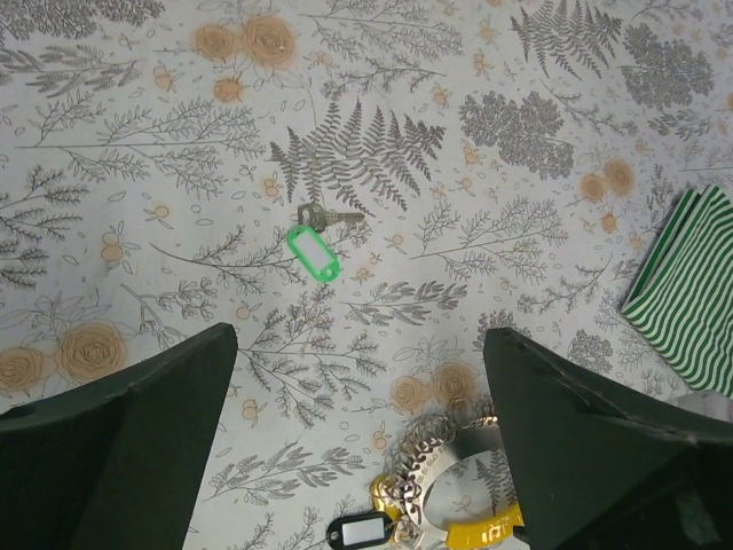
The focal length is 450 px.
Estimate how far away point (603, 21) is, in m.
0.486
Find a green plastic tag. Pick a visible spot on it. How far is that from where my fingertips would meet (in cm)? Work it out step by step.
Where the fingertips would meet: at (357, 336), depth: about 14.9 cm
Green plastic tag: at (306, 243), depth: about 33.4 cm
Forward = object depth - fingertip depth = 33.4 - 14.9 = 18.5 cm
Right of the fingertips: about -4.3 cm
Down from the fingertips: about -4.7 cm
Distance = sqrt(forward^2 + right^2 + down^2) = sqrt(18.5^2 + (-4.3)^2 + (-4.7)^2) = 19.6 cm
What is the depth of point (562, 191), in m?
0.430
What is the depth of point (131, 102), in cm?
31.0
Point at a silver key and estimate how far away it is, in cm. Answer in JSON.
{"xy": [312, 214], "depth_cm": 34.1}
